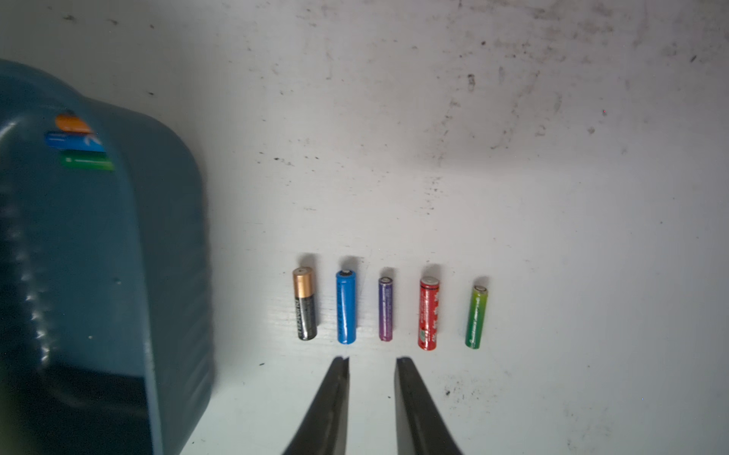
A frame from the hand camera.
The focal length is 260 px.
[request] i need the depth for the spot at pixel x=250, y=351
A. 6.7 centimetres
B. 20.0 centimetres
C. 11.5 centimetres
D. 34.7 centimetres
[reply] B. 20.0 centimetres
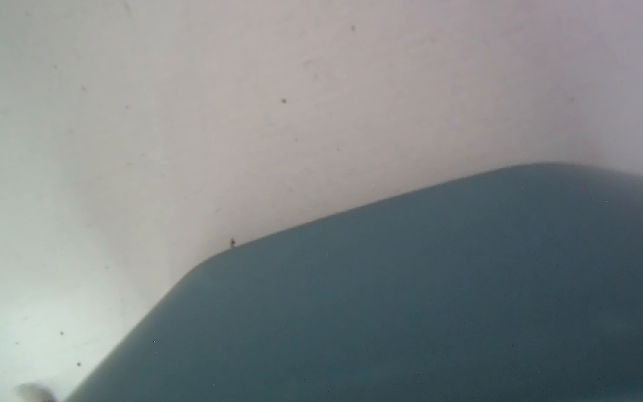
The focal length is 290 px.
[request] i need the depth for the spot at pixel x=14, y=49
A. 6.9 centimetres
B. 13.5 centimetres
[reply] A. 6.9 centimetres
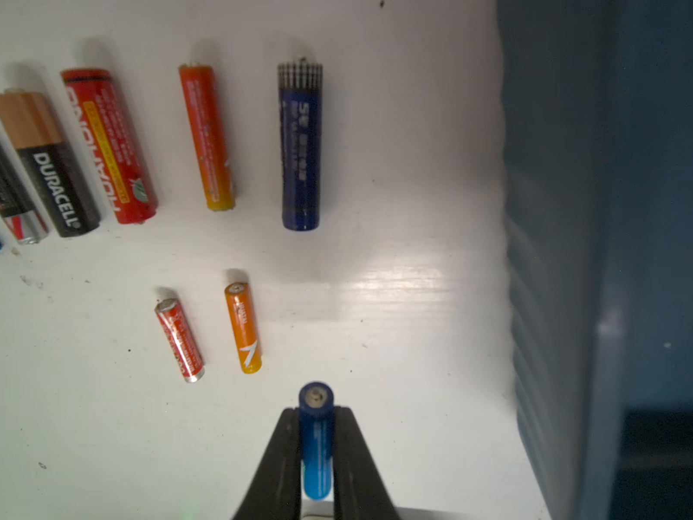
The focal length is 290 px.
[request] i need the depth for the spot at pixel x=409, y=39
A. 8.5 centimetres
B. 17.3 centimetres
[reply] A. 8.5 centimetres
